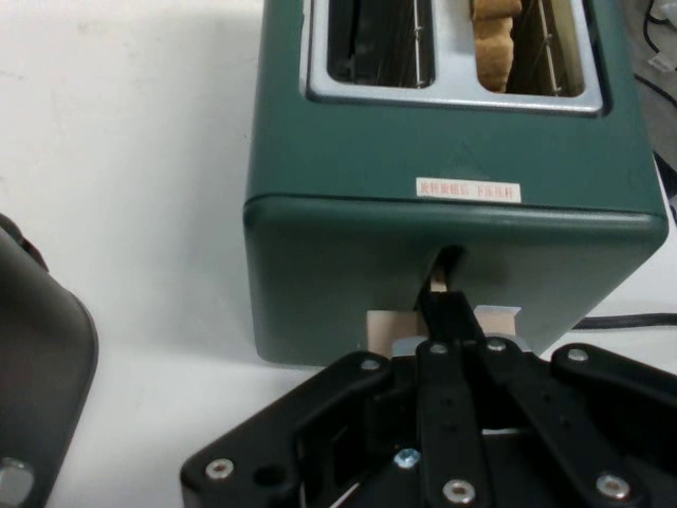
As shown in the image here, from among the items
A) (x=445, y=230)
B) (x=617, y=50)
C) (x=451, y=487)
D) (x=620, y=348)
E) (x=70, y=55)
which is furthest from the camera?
(x=70, y=55)

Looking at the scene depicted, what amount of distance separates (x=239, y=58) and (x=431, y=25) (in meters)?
0.222

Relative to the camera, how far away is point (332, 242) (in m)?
0.188

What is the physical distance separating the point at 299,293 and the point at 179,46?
251 millimetres

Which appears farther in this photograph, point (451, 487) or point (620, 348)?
point (620, 348)

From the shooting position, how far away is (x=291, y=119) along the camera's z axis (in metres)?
0.190

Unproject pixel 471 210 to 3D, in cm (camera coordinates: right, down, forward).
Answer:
(3.7, -1.2, 18.1)

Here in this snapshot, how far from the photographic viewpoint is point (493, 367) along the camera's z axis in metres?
0.142

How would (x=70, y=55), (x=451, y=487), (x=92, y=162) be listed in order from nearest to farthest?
(x=451, y=487) → (x=92, y=162) → (x=70, y=55)

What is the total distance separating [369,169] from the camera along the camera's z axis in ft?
0.603

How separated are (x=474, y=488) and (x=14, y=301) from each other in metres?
0.194

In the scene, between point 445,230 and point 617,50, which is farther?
point 617,50

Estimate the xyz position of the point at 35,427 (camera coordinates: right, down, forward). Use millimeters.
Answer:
(-121, 70, 258)

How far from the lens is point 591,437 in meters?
0.106

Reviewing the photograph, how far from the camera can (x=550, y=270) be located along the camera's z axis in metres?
0.203

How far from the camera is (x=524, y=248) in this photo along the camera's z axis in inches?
7.43

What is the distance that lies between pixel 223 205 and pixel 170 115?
0.071m

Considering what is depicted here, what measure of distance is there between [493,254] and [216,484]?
4.56 inches

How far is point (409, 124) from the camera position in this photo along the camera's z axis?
191mm

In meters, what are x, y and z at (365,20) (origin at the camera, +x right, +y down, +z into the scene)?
(0.013, -0.112, 0.311)

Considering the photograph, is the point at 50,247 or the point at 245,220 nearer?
the point at 245,220

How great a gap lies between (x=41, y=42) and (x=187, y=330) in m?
0.217

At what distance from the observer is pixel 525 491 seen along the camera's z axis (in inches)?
4.14
